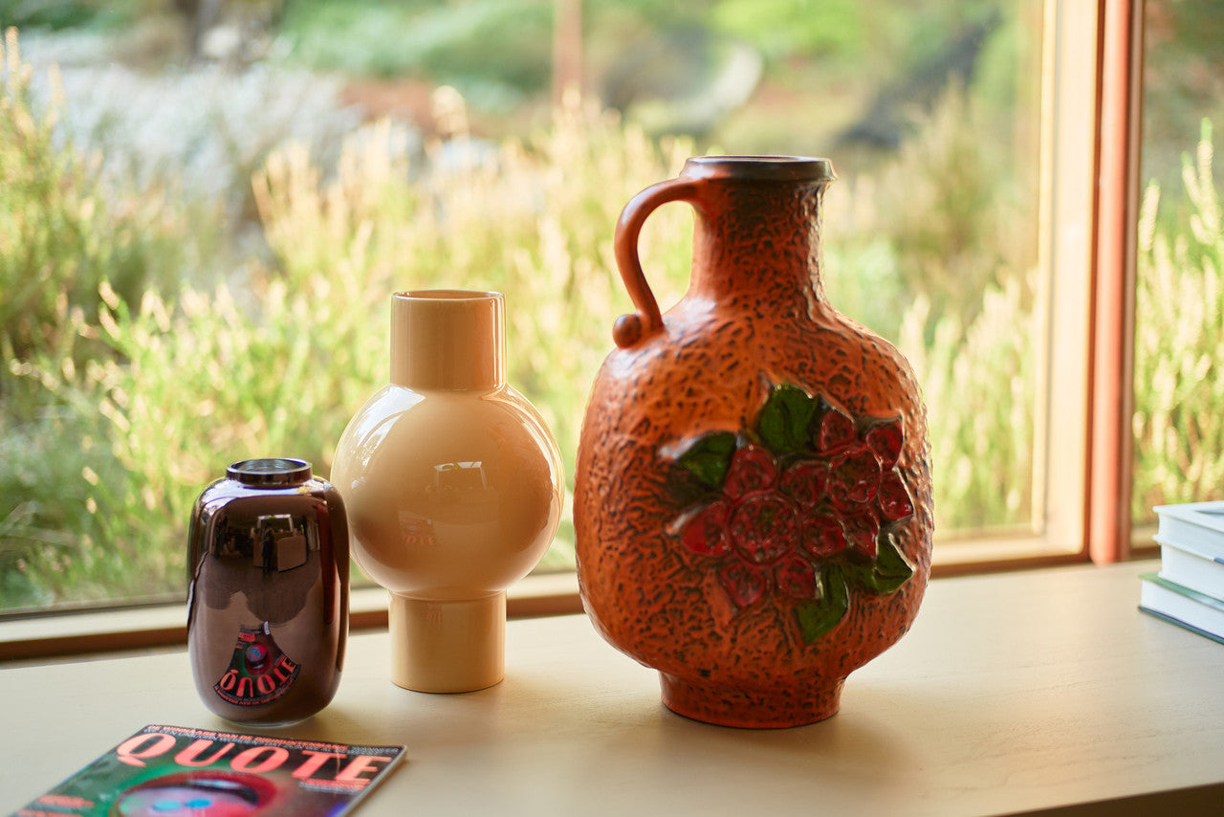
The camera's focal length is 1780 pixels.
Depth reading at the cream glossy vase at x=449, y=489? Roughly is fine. around 1.4 metres
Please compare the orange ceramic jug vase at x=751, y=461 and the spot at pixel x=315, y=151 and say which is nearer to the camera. the orange ceramic jug vase at x=751, y=461
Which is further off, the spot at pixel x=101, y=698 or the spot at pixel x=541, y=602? the spot at pixel x=541, y=602
